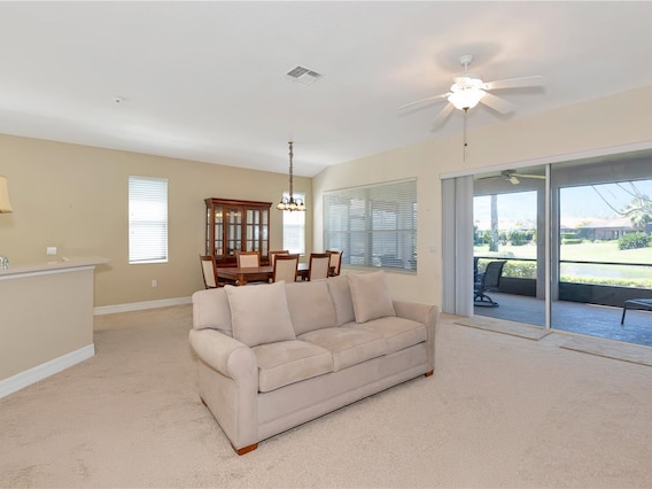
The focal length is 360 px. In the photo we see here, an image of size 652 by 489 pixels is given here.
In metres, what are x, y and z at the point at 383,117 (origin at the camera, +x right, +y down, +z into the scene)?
(0.80, -1.77, 5.01)

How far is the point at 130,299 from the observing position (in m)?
6.12

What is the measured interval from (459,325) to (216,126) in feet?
15.1

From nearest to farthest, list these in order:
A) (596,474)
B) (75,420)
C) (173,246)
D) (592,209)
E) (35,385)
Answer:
(596,474)
(75,420)
(35,385)
(592,209)
(173,246)

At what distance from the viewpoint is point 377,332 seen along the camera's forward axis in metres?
3.01

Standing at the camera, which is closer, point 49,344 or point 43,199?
point 49,344

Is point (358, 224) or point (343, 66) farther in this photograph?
point (358, 224)

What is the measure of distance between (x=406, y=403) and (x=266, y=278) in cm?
289

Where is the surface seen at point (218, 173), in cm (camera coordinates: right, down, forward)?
(-219, -144, 718)

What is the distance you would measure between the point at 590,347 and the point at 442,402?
2518 millimetres

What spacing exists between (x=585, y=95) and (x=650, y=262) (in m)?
2.07

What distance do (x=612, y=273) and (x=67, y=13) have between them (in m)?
6.18

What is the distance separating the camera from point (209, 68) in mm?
3468

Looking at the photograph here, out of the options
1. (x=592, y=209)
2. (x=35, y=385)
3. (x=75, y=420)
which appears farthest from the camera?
(x=592, y=209)

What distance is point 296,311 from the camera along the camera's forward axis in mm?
3101

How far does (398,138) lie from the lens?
6.04 meters

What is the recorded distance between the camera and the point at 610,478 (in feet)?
6.47

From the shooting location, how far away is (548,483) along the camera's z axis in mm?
1912

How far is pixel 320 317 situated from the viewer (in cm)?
321

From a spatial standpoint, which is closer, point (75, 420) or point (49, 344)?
point (75, 420)

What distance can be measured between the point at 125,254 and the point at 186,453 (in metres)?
4.90

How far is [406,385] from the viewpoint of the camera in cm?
311

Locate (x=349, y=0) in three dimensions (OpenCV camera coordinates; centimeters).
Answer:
(16, -174, 254)
